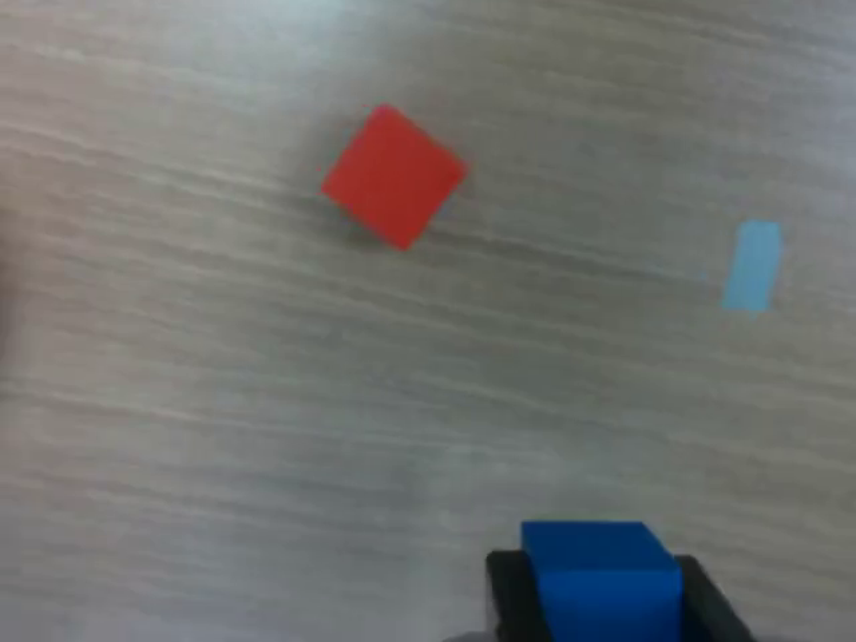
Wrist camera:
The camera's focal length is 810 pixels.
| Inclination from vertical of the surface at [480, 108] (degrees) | 90° |
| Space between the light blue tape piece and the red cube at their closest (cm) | 7.5cm |
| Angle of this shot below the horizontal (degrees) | 76° |
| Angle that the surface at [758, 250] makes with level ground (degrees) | 0° |
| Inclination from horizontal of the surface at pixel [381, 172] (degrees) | 1° |
